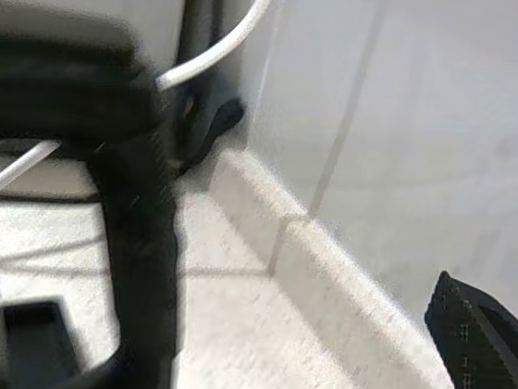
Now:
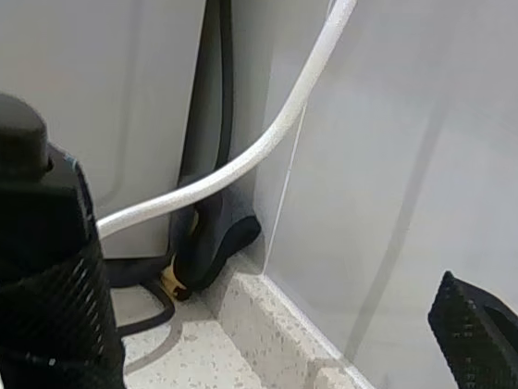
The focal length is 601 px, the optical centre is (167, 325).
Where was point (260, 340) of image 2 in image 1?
[243, 205]
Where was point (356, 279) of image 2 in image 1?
[319, 147]
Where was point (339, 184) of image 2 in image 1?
[308, 67]
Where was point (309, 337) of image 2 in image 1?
[281, 198]
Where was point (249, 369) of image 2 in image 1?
[233, 230]
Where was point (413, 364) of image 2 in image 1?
[358, 212]
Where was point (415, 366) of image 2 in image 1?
[360, 214]
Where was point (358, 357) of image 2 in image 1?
[319, 214]
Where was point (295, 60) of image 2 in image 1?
out of view
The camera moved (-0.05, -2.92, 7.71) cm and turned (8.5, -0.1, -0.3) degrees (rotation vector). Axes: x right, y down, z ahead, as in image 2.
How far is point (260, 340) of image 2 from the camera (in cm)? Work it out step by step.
In image 1: (243, 205)
Lens distortion: small
Without the rotation = (243, 205) rotated by (-8.5, 0.1, 0.3) degrees = (243, 296)
Shift in y = 296 - 340 = -44 px
Pixels from centre = 296 - 325 = -29 px
Depth = (focal length * move down - pixels from centre * move ahead) / shift = (601 * (-2.92) - (-29) * 7.71) / (-44) = (-1754.92 - (-223.59)) / (-44) = -1531.33 / (-44) = 34.8 cm
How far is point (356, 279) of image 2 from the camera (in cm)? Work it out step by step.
In image 1: (319, 147)
Lens distortion: small
Without the rotation = (319, 147) rotated by (-8.5, 0.1, 0.3) degrees = (316, 241)
Shift in x = 316 - 356 = -40 px
Pixels from centre = 316 - 167 = 149 px
Depth = (focal length * move right - pixels from centre * move ahead) / shift = (601 * (-0.05) - 149 * 7.71) / (-40) = (-30.05 - 1148.79) / (-40) = -1178.84 / (-40) = 29.5 cm
